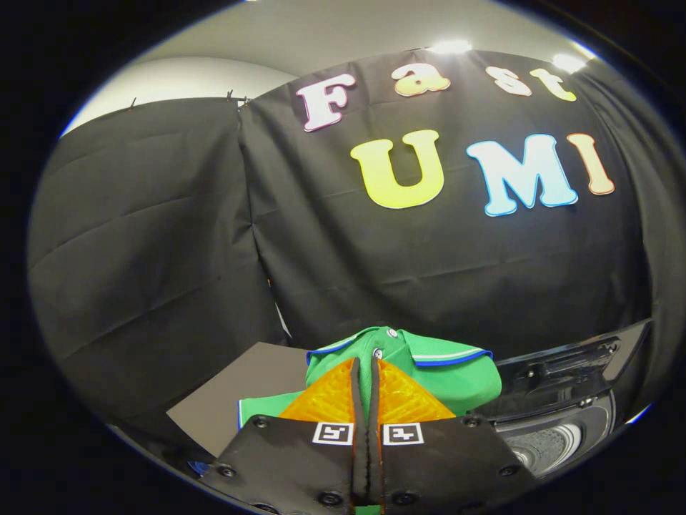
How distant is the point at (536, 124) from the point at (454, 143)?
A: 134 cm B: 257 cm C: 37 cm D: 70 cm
C: 37 cm
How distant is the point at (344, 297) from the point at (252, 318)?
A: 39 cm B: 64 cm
A: 39 cm
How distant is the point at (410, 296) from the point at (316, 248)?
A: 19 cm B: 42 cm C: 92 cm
B: 42 cm
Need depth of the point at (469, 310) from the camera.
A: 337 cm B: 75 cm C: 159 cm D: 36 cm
B: 75 cm
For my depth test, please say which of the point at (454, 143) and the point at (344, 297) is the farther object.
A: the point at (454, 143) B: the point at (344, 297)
B: the point at (344, 297)
